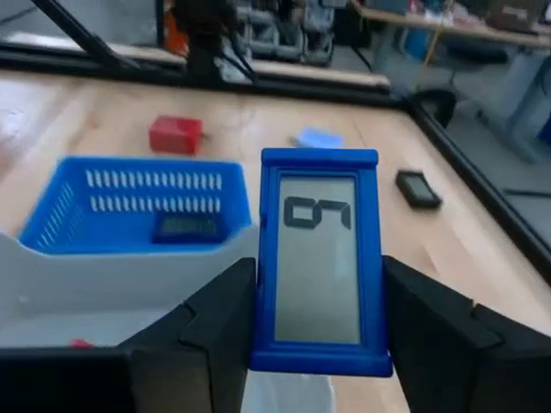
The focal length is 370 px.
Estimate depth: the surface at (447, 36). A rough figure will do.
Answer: It's 260 centimetres away.
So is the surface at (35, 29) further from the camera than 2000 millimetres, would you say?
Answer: yes
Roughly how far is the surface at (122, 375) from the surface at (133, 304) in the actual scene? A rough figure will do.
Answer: Around 25 centimetres, point to point.
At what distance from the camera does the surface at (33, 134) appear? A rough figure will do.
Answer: It's about 43 centimetres away.
